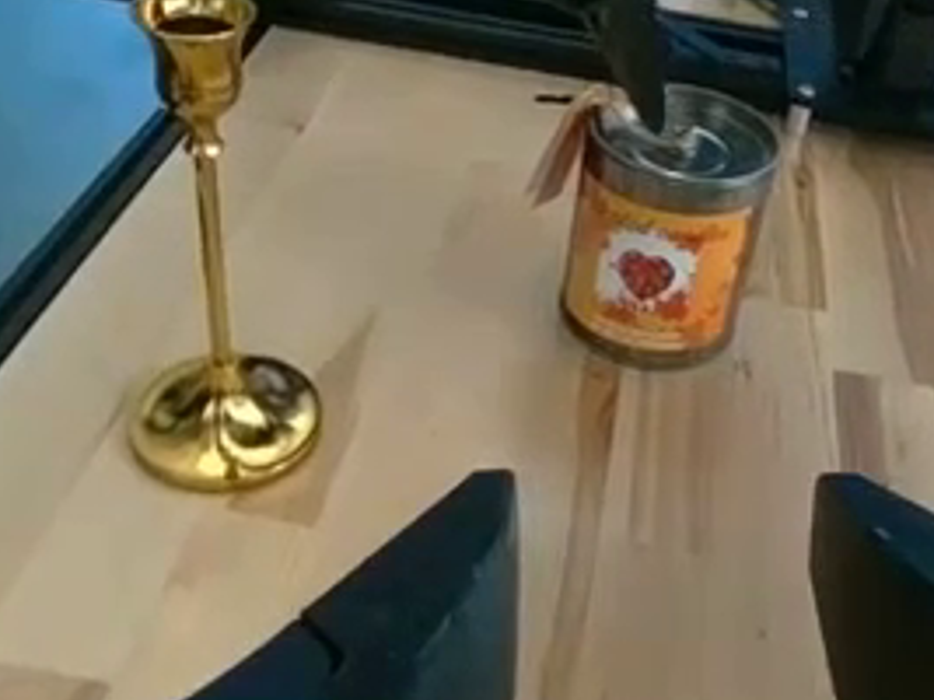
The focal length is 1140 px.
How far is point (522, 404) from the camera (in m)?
0.439
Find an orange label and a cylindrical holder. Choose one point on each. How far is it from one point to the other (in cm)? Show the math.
Orange label: at (652, 278), depth ≈ 43.7 cm
Cylindrical holder: at (225, 425), depth ≈ 39.4 cm
Difference in the image plane ≈ 16.0 cm
Depth difference = 43.7 - 39.4 = 4.3 cm
Straight-line distance = √(difference in the image plane² + depth difference²) = √(16.0² + 4.3²) = 16.6 cm
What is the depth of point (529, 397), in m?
0.443
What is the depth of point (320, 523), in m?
0.382
